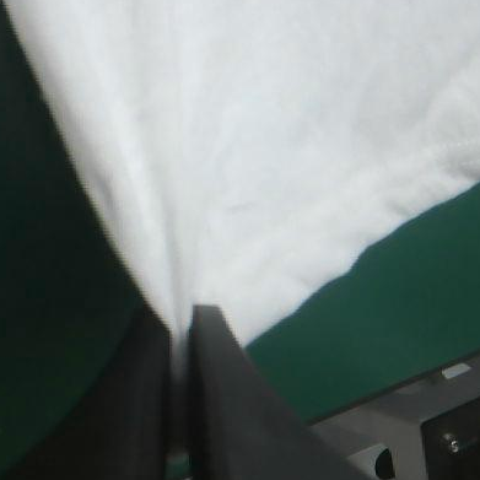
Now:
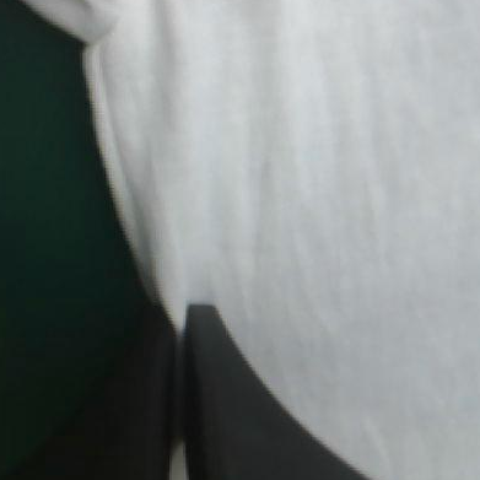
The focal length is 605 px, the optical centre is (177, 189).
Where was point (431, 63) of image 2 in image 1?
out of view
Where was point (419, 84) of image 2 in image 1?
out of view
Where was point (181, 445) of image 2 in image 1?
on the gripper
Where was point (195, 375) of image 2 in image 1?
on the gripper
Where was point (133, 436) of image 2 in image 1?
on the gripper
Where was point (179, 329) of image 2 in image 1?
on the gripper
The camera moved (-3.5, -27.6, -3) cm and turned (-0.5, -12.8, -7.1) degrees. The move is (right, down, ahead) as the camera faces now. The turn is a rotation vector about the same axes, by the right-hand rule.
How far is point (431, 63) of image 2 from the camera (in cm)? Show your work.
Same point in image 1: out of view, so can't triangulate
Depth ~ 12.0 cm
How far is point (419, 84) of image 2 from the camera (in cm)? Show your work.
Same point in image 1: out of view, so can't triangulate
Depth ~ 12.0 cm
